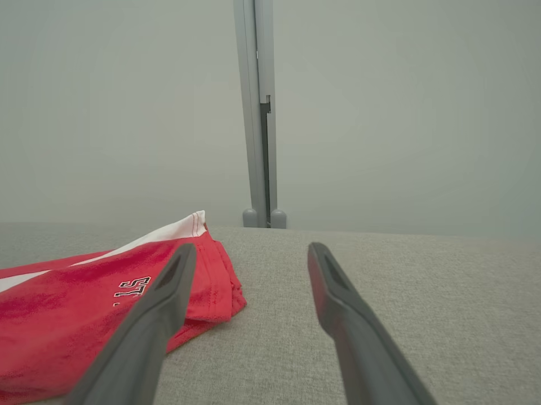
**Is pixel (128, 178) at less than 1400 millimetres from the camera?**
Yep.

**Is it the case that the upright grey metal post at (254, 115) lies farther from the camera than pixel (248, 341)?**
Yep.

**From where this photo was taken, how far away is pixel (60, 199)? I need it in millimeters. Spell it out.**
Seven hundred eighty millimetres.

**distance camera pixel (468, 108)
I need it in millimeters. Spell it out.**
Five hundred fifty-two millimetres.

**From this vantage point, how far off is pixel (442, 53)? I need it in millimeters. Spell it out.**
Five hundred twenty-four millimetres.

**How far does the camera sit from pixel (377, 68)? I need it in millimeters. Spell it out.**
Five hundred forty-nine millimetres.

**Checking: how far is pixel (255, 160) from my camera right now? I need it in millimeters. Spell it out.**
Six hundred sixty-three millimetres.

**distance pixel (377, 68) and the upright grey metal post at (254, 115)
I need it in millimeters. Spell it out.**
Two hundred fifty-one millimetres.

